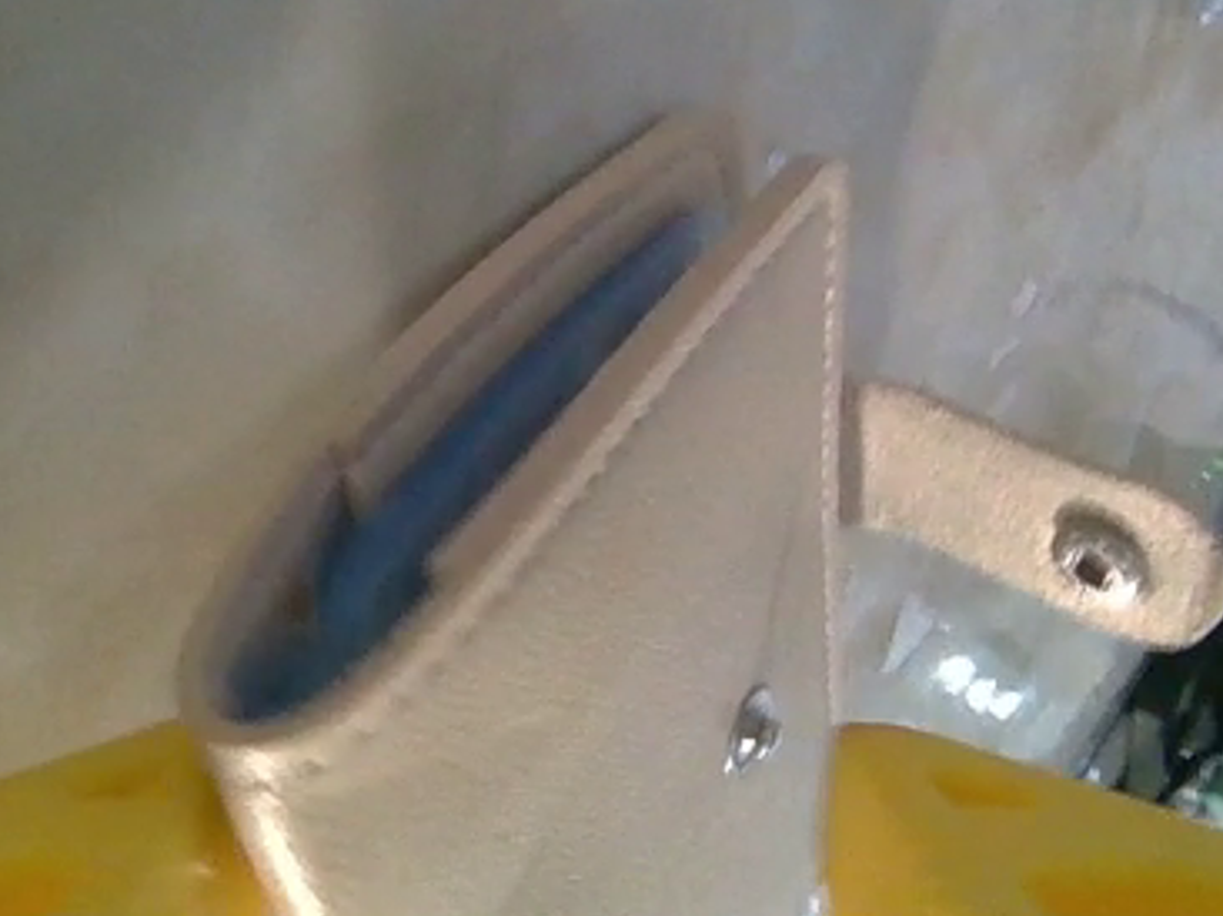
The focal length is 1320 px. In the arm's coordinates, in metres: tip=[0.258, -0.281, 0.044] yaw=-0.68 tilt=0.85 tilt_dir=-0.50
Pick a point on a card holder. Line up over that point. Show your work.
Card holder: pixel (556, 767)
Spot straight below the gripper: (510, 768)
Gap right in the picture: about 0.006 m
Gap up in the picture: about -0.004 m
Picture right, in the arm's axes = (cos(yaw), sin(yaw)) = (cos(-0.68), sin(-0.68)) = (0.778, -0.629)
Picture up, in the arm's axes = (-sin(yaw), cos(yaw)) = (0.629, 0.778)
Move = gap right * picture right + gap up * picture up = 0.006 * (0.778, -0.629) + (-0.004) * (0.629, 0.778) = (0.002, -0.007) m
Goal = tip + move = (0.258, -0.281) + (0.002, -0.007) = (0.260, -0.288) m
Distance to move = sqrt(0.002^2 + (-0.007)^2) = 0.007 m
Already lined up (within 0.02 m)? 0.007 < 0.02, so yes
